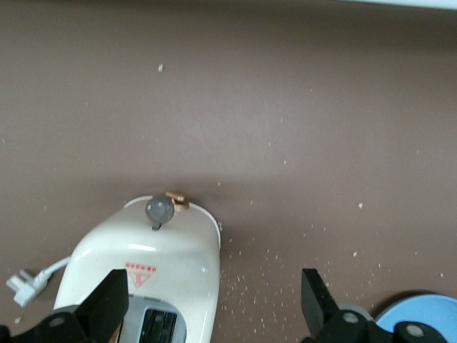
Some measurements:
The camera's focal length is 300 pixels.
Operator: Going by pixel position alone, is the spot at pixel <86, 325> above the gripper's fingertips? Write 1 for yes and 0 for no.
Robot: 0.
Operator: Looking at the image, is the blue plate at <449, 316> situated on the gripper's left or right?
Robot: Right.
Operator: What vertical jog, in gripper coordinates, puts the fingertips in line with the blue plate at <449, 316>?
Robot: 177 mm down.
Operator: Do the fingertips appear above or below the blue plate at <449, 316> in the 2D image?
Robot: Above.
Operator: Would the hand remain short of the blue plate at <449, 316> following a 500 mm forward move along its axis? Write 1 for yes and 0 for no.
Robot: 0
